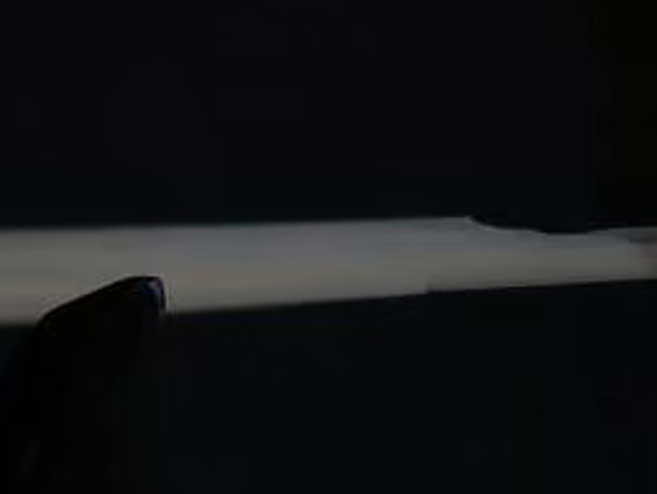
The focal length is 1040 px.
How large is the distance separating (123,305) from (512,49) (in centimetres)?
31.3

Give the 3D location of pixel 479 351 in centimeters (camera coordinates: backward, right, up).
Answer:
(-45.3, 6.6, -4.5)

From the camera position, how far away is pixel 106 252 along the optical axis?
15.76 inches

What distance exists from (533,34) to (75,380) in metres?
0.33

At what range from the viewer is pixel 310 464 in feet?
1.53

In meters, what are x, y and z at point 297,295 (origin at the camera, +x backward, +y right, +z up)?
(-0.423, -0.012, -0.019)

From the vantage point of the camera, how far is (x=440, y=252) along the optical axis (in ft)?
1.40

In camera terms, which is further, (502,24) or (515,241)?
(515,241)

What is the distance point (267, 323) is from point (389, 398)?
6.8 cm

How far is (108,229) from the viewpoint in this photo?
0.40 m

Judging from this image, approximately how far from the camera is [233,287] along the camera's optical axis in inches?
16.39

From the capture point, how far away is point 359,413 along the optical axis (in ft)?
1.50

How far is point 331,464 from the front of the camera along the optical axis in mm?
469

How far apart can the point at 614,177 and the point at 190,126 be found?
0.17m

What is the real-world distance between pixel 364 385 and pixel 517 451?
0.09 meters

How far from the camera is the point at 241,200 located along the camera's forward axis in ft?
1.31

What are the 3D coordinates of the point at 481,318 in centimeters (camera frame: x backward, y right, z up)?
(-44.5, 6.6, -3.0)

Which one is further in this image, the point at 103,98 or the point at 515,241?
the point at 515,241

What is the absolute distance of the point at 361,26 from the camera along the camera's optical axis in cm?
37.2

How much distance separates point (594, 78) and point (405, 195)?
8.8 cm
